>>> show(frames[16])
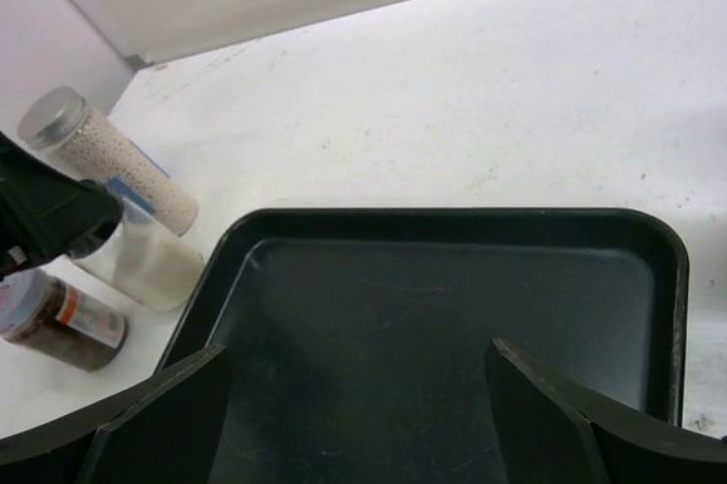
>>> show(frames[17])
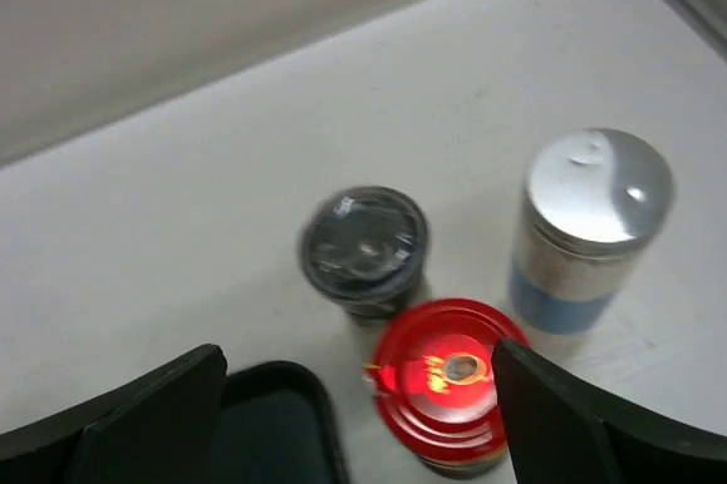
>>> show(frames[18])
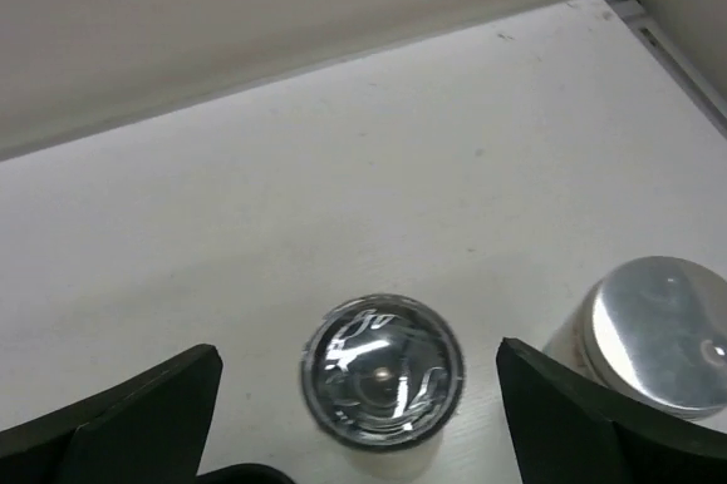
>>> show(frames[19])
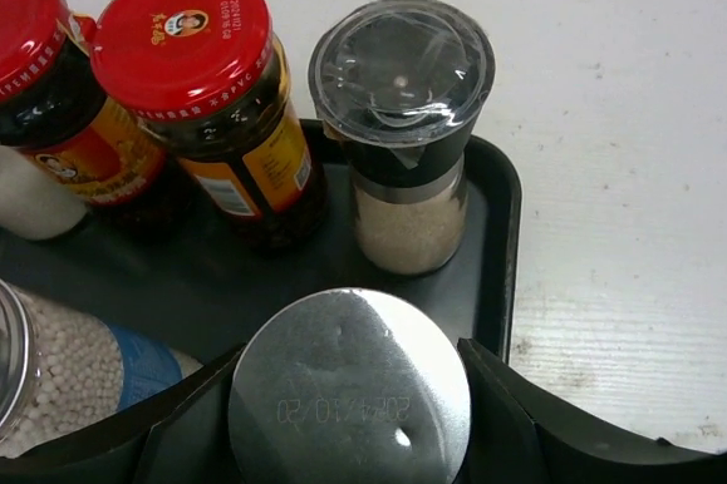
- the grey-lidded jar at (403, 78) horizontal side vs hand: right
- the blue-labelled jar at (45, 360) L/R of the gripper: left
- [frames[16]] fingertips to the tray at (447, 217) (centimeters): 20.8
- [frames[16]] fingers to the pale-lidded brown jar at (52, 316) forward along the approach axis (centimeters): 15.1
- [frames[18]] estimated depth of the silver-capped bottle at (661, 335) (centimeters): 16.9
